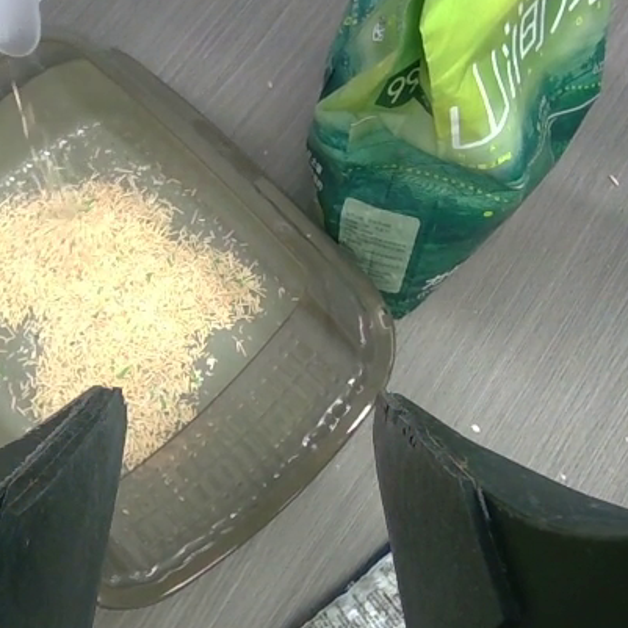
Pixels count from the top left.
Prompt: Splitting the image down the middle and listing items per half, on which half's list, left or right, does the green bag at pixel <464, 82> appear?
Response: right

Prompt: If this photo were printed as a transparency, would the smoky litter box at pixel <52, 234> appear on the right or left when viewed face-down?
Response: right

